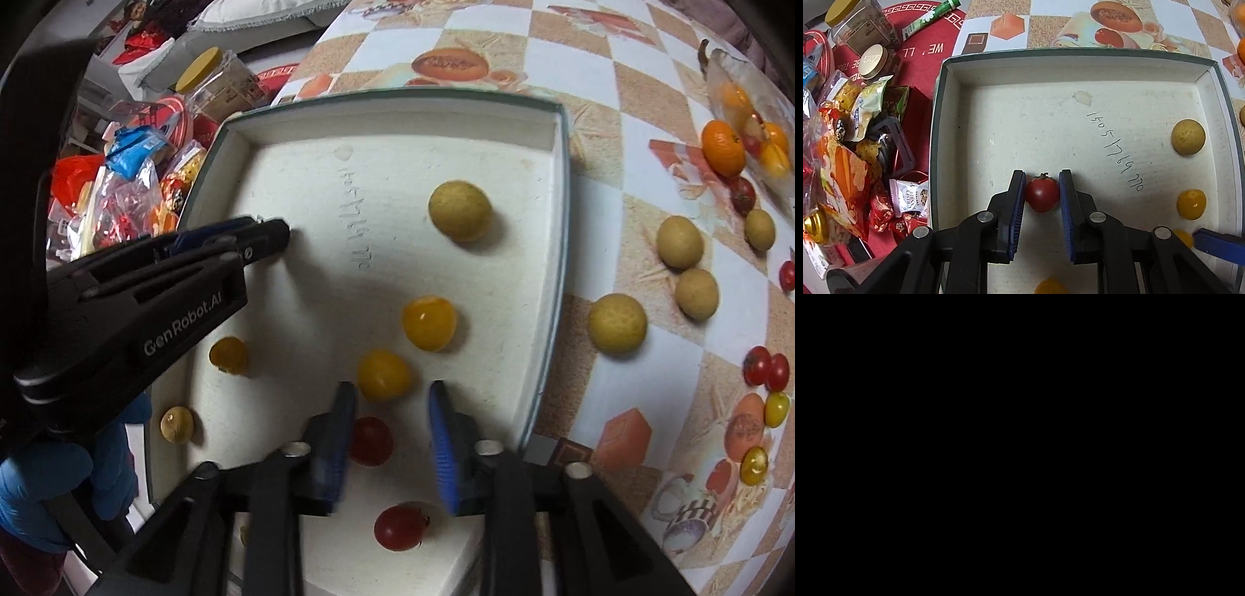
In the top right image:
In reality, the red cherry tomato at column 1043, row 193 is 2 centimetres wide.
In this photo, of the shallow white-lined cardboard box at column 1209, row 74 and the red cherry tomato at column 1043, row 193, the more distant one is the shallow white-lined cardboard box.
